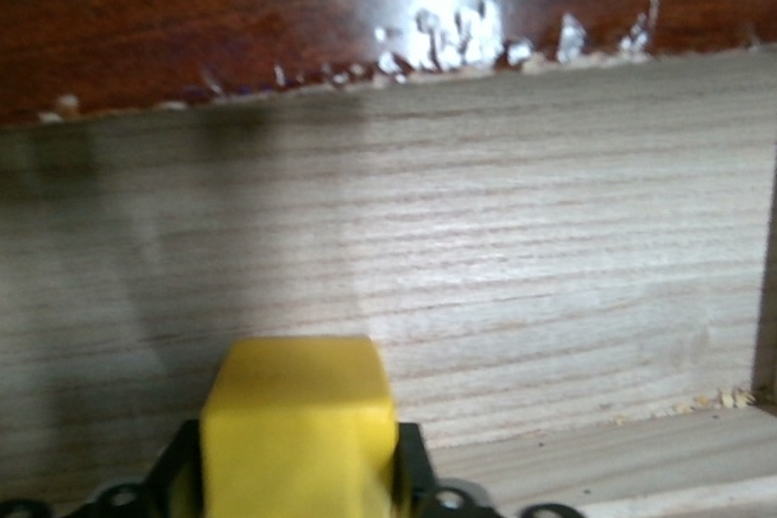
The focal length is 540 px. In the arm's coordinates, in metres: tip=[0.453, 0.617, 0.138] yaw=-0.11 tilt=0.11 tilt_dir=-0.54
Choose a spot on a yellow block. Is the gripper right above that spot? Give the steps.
Yellow block: pixel (299, 416)
Where the gripper would land: (305, 451)
Gap right in the image ≈ -0.002 m
Gap up in the image ≈ 0.026 m
Image right, in the arm's axes = (cos(yaw), sin(yaw)) = (cos(-0.11), sin(-0.11)) = (0.994, -0.110)
Image up, in the arm's axes = (-sin(yaw), cos(yaw)) = (0.110, 0.994)
Move = gap right × image right + gap up × image up = -0.002 × (0.994, -0.110) + 0.026 × (0.110, 0.994) = (0.001, 0.026) m
New position = tip + move = (0.453, 0.617) + (0.001, 0.026) = (0.454, 0.643) m
Length of the move = √(0.001² + 0.026²) = 0.026 m
Lined up (within 0.02 m)? 0.026 ≥ 0.02, so no
